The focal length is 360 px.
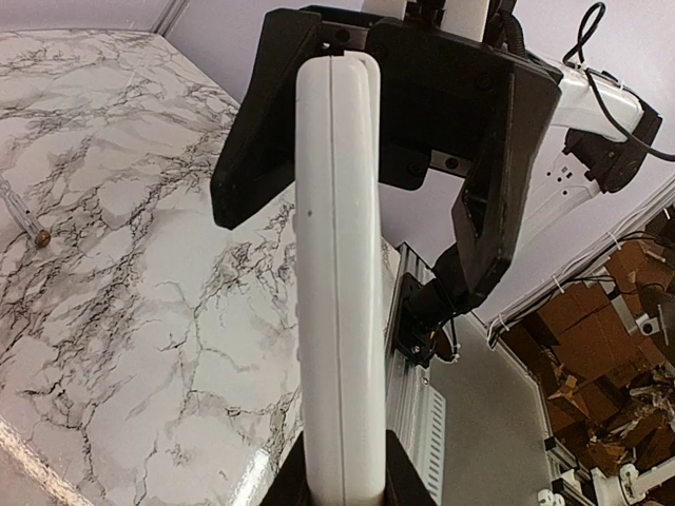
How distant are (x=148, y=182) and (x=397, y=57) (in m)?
0.32

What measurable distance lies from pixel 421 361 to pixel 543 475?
0.40m

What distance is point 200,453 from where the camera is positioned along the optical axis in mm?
213

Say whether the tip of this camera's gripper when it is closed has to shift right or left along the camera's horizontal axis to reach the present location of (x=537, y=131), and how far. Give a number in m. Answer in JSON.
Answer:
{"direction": "right", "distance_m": 0.057}

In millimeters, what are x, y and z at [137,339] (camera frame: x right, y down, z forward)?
(-156, 60, 234)

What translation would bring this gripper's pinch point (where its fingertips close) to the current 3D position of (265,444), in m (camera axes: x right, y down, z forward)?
(-0.064, 0.094, 0.161)

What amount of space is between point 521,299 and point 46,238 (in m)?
0.82

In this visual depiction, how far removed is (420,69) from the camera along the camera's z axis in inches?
4.50

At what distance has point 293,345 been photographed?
0.35 meters

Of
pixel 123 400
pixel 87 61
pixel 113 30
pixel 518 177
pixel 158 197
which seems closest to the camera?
pixel 518 177

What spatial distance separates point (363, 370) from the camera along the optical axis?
6.3 centimetres

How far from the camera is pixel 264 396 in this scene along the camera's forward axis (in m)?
0.28

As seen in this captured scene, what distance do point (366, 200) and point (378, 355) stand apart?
0.03 metres

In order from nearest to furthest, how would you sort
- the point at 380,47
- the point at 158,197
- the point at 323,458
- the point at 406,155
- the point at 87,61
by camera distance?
1. the point at 323,458
2. the point at 380,47
3. the point at 406,155
4. the point at 158,197
5. the point at 87,61

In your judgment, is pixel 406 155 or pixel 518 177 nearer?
pixel 518 177

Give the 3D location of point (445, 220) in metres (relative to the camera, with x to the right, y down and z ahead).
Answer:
(0.204, -0.079, 0.694)

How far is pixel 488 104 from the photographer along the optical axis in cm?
11.7

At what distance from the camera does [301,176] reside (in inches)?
2.63

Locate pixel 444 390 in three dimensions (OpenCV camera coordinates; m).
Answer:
(0.147, 0.191, 0.485)

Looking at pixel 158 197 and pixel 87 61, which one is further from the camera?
pixel 87 61

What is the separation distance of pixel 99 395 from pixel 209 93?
1.807 ft

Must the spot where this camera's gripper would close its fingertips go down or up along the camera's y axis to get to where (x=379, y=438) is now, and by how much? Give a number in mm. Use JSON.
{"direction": "up", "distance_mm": 19}

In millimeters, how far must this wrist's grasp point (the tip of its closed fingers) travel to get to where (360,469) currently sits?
35

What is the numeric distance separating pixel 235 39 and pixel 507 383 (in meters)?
0.91

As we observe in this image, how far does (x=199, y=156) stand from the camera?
0.43m

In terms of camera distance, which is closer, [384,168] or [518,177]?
[518,177]

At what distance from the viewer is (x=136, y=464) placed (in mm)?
176
